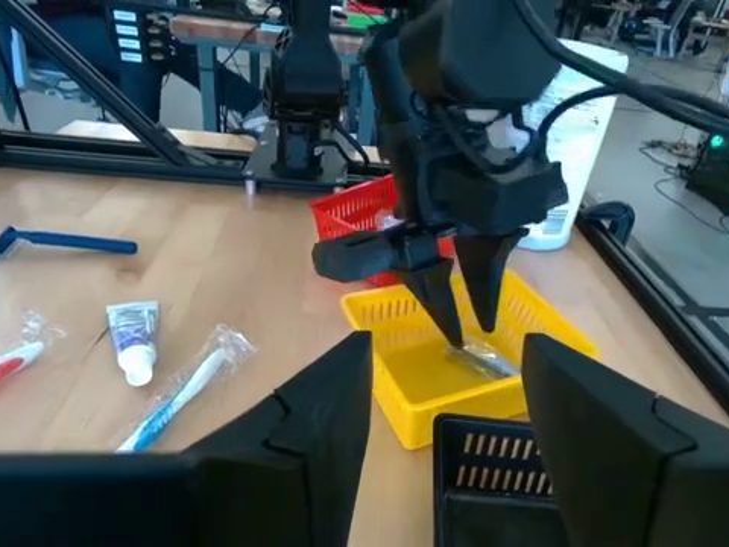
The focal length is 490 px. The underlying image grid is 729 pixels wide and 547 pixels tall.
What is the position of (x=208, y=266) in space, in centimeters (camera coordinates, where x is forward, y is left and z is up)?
(47.9, 14.6, 0.7)

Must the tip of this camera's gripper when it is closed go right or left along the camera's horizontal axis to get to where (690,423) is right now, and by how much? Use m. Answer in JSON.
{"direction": "right", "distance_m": 0.024}

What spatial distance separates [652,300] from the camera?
0.47 m

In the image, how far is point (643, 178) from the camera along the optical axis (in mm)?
3351

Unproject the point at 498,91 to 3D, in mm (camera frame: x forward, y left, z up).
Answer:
(228, -64, 86)

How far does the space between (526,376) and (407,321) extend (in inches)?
10.96

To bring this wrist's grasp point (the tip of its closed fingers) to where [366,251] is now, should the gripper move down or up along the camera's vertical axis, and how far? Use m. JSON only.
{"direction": "up", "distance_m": 0.031}

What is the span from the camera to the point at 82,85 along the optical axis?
56.6 centimetres

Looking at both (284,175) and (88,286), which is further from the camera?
(284,175)

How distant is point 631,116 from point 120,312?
5.49 metres

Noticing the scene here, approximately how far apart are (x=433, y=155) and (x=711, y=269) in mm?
2687

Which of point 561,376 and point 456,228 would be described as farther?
point 456,228

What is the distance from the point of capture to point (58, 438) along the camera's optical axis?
0.31m

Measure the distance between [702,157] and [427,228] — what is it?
3698 millimetres

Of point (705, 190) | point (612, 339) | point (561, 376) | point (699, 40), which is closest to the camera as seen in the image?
point (561, 376)

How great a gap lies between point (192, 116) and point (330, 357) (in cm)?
213.9

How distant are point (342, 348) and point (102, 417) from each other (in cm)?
28.9

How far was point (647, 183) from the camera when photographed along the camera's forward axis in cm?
329.9

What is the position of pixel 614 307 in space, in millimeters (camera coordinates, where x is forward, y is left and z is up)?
(477, -253, -35)

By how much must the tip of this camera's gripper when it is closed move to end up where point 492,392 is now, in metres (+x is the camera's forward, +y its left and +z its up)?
(0.185, -0.058, -0.054)

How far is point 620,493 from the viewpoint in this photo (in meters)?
0.07

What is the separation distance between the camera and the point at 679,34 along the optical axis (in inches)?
167.40

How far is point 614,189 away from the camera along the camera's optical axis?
3.13 meters

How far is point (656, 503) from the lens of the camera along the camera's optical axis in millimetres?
57

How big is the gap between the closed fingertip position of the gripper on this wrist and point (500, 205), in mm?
172

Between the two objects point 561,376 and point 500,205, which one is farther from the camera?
point 500,205

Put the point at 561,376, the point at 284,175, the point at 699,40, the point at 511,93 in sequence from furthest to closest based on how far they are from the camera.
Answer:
1. the point at 699,40
2. the point at 284,175
3. the point at 511,93
4. the point at 561,376
